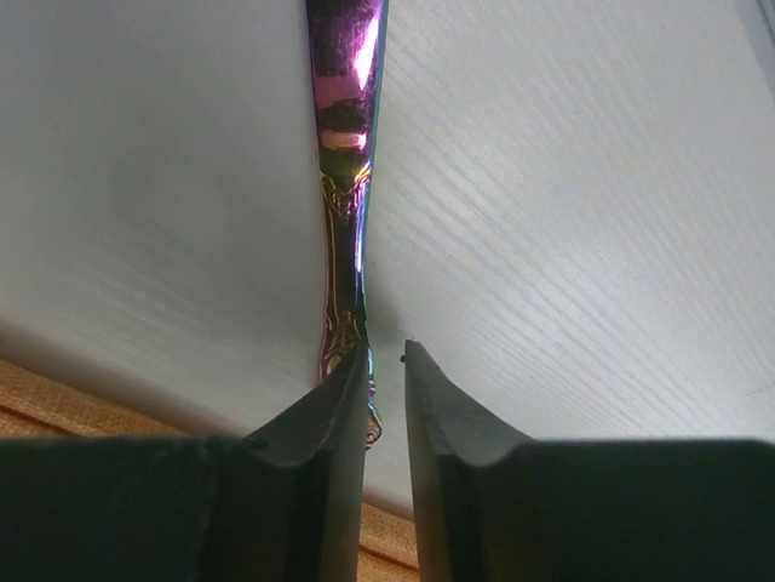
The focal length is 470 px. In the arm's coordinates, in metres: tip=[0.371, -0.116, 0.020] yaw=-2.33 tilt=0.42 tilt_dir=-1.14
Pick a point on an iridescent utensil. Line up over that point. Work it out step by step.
Iridescent utensil: at (345, 27)
Spot straight below the gripper: (381, 342)
Gap right in the image ≈ -0.008 m
Gap up in the image ≈ 0.089 m
Image right, in the arm's axes = (cos(yaw), sin(yaw)) = (cos(-2.33), sin(-2.33)) = (-0.688, -0.725)
Image up, in the arm's axes = (-sin(yaw), cos(yaw)) = (0.725, -0.688)
Move = gap right * image right + gap up * image up = -0.008 * (-0.688, -0.725) + 0.089 * (0.725, -0.688) = (0.070, -0.055) m
Target = tip + move = (0.371, -0.116) + (0.070, -0.055) = (0.441, -0.171) m
Length of the move = sqrt(0.070^2 + (-0.055)^2) = 0.089 m
Lined up to begin with (within 0.02 m)? 0.089 >= 0.02, so no
